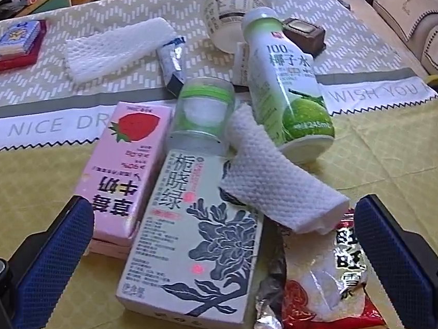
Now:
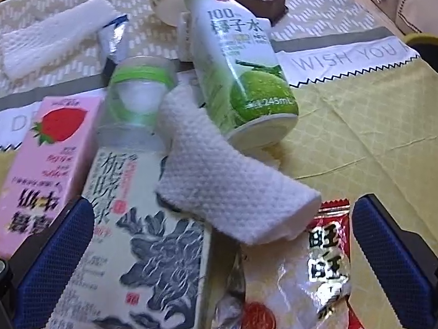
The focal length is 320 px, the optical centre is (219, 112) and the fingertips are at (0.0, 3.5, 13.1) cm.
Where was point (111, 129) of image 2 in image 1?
[182, 135]
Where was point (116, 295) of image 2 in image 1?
[184, 265]
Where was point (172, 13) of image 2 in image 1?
[228, 41]
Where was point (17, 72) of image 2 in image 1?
[82, 77]
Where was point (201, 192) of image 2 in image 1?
[258, 189]
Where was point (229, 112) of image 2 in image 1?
[281, 130]
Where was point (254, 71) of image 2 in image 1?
[303, 99]
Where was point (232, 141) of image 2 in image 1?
[283, 153]
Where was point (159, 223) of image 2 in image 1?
[222, 212]
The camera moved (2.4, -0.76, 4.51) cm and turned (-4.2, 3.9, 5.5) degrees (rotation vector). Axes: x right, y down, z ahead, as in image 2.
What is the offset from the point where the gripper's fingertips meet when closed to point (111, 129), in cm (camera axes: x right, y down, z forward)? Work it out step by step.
In image 1: (182, 135)
Lens distortion: too large to triangulate
Depth: about 18.2 cm
Right of the camera: about -6.4 cm
Down from the camera: about 1.0 cm
Offset = (right, down, depth) - fingertips = (-6.4, 1.0, 18.2) - (0.0, 3.5, 13.1) = (-6.4, -2.5, 5.1) cm
Between the fingers? no
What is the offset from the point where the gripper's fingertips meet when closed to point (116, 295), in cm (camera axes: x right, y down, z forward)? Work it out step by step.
In image 1: (184, 265)
Lens distortion: too large to triangulate
Depth: about 12.3 cm
Right of the camera: about -4.7 cm
Down from the camera: about 8.3 cm
Offset = (right, down, depth) - fingertips = (-4.7, 8.3, 12.3) - (0.0, 3.5, 13.1) = (-4.7, 4.8, -0.8) cm
Between the fingers? no
